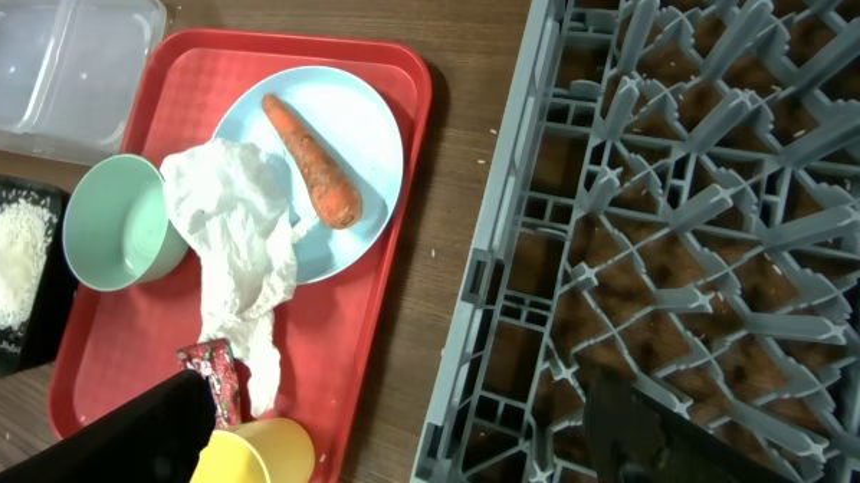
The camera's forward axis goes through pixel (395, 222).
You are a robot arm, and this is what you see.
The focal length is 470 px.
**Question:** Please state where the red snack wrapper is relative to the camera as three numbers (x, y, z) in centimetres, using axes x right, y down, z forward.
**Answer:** [-15.6, 11.2, 38.5]

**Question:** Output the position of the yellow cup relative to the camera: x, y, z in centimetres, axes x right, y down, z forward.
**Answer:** [-8.4, 14.4, 29.0]

